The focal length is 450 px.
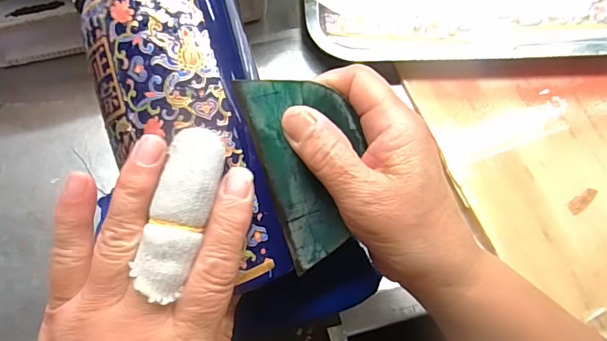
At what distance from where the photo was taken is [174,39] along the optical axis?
20.7cm

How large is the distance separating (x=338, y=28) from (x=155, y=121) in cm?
21.3

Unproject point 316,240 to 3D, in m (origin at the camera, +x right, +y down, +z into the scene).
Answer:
(0.007, 0.035, 0.228)

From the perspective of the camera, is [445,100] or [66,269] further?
[445,100]

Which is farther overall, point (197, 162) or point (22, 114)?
point (22, 114)

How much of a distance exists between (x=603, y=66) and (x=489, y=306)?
277 mm

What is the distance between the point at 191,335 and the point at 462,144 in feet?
0.84

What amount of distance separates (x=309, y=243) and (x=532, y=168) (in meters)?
0.21

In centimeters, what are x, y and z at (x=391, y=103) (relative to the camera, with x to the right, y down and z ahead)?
(4.3, -3.3, 21.9)

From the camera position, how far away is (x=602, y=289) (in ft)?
1.04

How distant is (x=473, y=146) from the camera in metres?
0.35

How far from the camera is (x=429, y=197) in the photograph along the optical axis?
0.21m

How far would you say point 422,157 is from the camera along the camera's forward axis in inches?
8.24

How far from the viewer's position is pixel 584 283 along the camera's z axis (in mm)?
318

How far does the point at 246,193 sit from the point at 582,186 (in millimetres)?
277

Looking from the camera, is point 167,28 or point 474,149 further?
point 474,149

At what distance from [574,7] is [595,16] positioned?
0.02m

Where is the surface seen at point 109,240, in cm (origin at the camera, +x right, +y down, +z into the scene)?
(-8.1, 2.9, 18.7)

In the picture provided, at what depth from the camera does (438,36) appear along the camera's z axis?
1.205 feet

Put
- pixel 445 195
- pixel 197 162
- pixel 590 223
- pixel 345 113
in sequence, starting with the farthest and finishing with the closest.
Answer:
1. pixel 590 223
2. pixel 345 113
3. pixel 445 195
4. pixel 197 162

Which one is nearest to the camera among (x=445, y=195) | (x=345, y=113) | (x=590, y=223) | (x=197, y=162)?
(x=197, y=162)

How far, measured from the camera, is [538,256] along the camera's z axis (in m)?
0.33

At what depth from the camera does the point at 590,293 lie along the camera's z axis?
0.32 m
